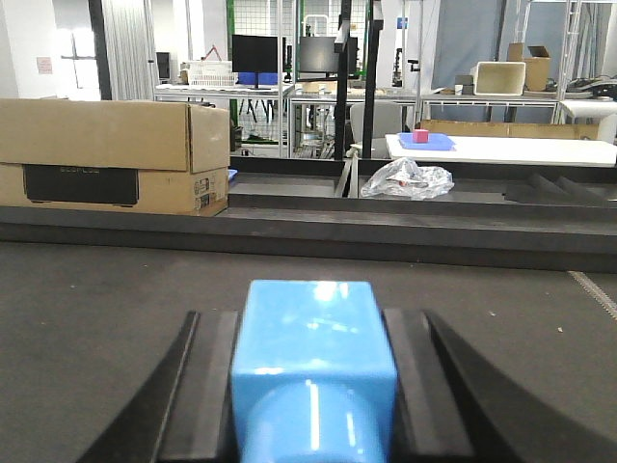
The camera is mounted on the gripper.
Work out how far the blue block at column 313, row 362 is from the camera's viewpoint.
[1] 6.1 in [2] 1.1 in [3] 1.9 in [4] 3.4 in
4
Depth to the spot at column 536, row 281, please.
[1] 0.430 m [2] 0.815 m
2
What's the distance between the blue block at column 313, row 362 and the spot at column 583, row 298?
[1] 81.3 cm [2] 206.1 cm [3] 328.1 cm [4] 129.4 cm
1
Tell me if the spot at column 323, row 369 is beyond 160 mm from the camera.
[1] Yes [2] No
2
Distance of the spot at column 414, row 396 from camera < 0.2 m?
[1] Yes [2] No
1
